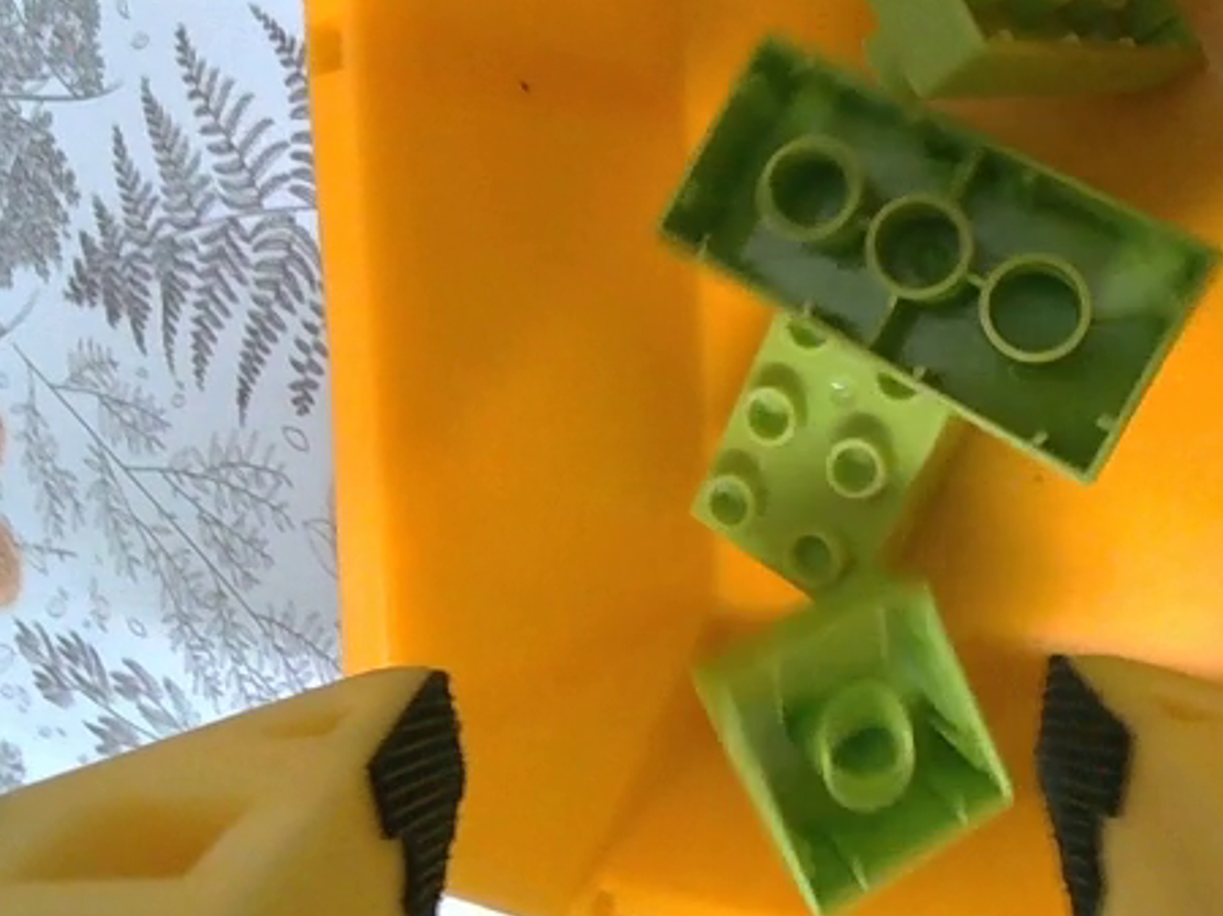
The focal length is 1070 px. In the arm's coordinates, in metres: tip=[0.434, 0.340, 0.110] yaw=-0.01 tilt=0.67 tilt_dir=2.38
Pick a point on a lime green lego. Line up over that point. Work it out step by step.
Lime green lego: at (846, 716)
Where the gripper would land: (1019, 526)
Gap right in the picture ≈ -0.013 m
Gap up in the picture ≈ -0.019 m
Picture right, in the arm's axes = (cos(yaw), sin(yaw)) = (cos(-0.01), sin(-0.01)) = (1.000, -0.010)
Picture up, in the arm's axes = (-sin(yaw), cos(yaw)) = (0.010, 1.000)
Move = gap right × picture right + gap up × picture up = -0.013 × (1.000, -0.010) + (-0.019) × (0.010, 1.000) = (-0.013, -0.019) m
New position = tip + move = (0.434, 0.340) + (-0.013, -0.019) = (0.421, 0.321) m
Length of the move = √((-0.013)² + (-0.019)²) = 0.023 m
Already lined up (within 0.02 m)? 0.023 ≥ 0.02, so no
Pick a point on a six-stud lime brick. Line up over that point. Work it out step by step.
Six-stud lime brick: at (832, 449)
Where the gripper would land: (1019, 526)
Gap right in the picture ≈ -0.021 m
Gap up in the picture ≈ 0.014 m
Picture right, in the arm's axes = (cos(yaw), sin(yaw)) = (cos(-0.01), sin(-0.01)) = (1.000, -0.010)
Picture up, in the arm's axes = (-sin(yaw), cos(yaw)) = (0.010, 1.000)
Move = gap right × picture right + gap up × picture up = -0.021 × (1.000, -0.010) + 0.014 × (0.010, 1.000) = (-0.021, 0.014) m
New position = tip + move = (0.434, 0.340) + (-0.021, 0.014) = (0.413, 0.354) m
Length of the move = √((-0.021)² + 0.014²) = 0.025 m
Already lined up (within 0.02 m)? 0.025 ≥ 0.02, so no
